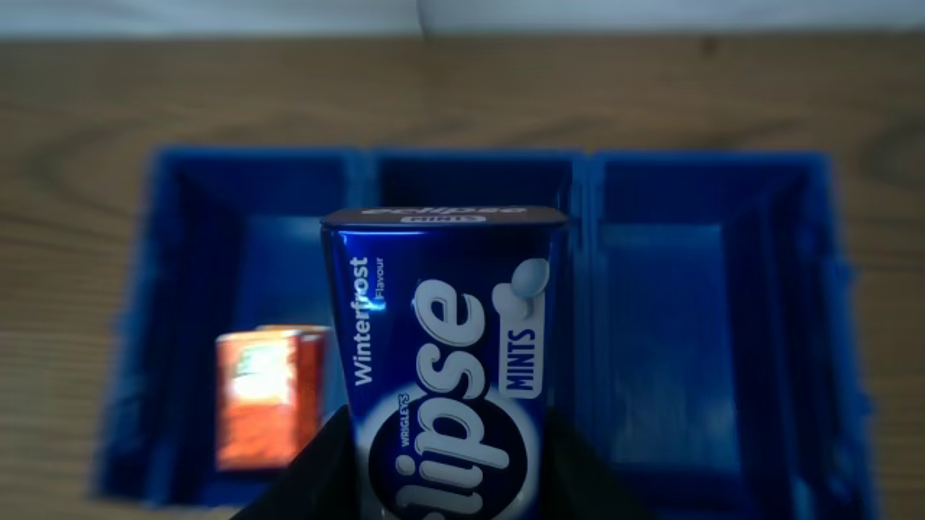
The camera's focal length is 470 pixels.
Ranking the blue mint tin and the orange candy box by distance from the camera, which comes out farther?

The orange candy box.

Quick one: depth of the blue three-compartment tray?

0.230 m.

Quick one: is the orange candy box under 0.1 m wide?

Yes.

